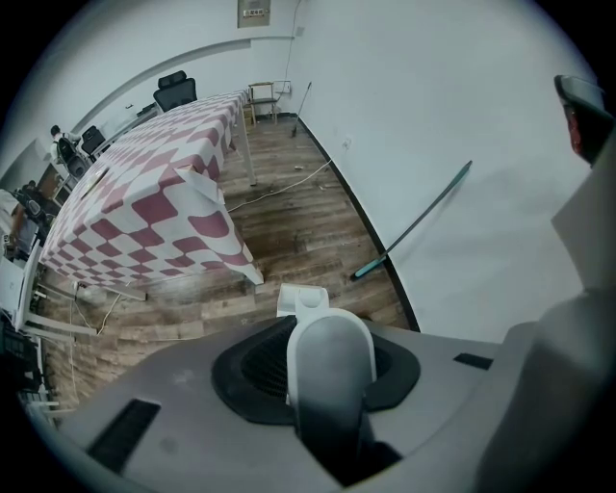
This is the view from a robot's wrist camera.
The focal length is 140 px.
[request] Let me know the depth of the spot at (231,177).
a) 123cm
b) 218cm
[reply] a
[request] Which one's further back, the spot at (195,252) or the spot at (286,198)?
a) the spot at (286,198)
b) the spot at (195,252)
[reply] a
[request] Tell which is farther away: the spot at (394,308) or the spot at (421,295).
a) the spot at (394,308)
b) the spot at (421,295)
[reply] a
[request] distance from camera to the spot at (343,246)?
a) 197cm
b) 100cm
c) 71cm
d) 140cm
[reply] b
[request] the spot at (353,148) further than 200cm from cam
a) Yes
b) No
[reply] b
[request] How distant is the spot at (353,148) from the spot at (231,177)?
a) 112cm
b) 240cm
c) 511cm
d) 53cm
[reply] a
